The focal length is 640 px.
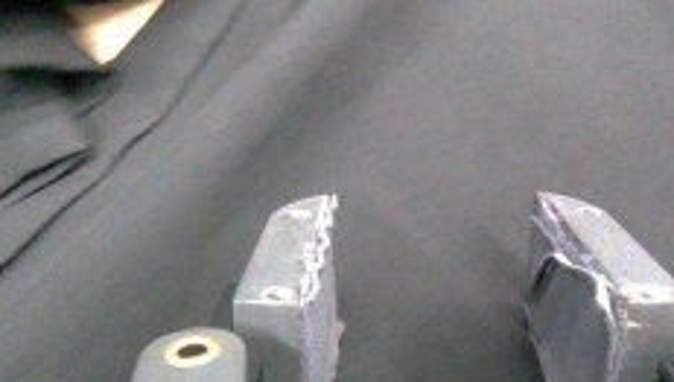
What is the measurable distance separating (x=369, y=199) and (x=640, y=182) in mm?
75

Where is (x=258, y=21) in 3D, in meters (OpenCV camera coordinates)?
(-0.024, -0.052, 0.197)

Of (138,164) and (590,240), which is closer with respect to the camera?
(590,240)

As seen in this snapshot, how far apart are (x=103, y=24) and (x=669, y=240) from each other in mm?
180

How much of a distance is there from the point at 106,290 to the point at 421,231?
0.084 m

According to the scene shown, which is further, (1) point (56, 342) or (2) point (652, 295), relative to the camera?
(1) point (56, 342)

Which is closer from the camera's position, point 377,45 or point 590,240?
point 590,240

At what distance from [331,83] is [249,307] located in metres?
0.120

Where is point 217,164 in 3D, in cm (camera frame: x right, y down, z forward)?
(-3.3, -0.7, 17.8)

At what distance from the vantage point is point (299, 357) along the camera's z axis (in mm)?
75

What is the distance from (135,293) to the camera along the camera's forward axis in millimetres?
169

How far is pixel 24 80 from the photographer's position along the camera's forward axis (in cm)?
20.5

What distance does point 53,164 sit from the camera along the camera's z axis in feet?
0.624

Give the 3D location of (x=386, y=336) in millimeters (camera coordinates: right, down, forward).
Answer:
(13, 37, 160)

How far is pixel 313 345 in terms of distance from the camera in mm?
80

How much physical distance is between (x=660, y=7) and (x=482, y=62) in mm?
58

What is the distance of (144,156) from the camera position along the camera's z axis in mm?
186

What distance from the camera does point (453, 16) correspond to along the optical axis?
0.192 metres

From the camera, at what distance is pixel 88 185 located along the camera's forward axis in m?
0.186

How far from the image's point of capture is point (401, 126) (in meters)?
0.182

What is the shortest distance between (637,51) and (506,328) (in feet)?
0.305
